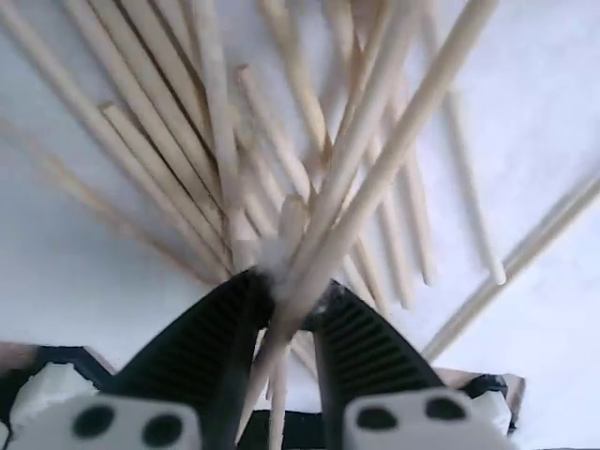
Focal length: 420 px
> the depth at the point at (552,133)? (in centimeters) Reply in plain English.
Approximately 14.0 cm.
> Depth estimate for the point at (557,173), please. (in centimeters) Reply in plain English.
About 15.2 cm from the camera.
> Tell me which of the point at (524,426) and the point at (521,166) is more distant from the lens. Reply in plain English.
The point at (524,426) is deeper.
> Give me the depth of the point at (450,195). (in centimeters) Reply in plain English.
Around 15.1 cm.
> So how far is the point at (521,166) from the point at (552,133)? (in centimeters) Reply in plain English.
That's roughly 1.4 cm.
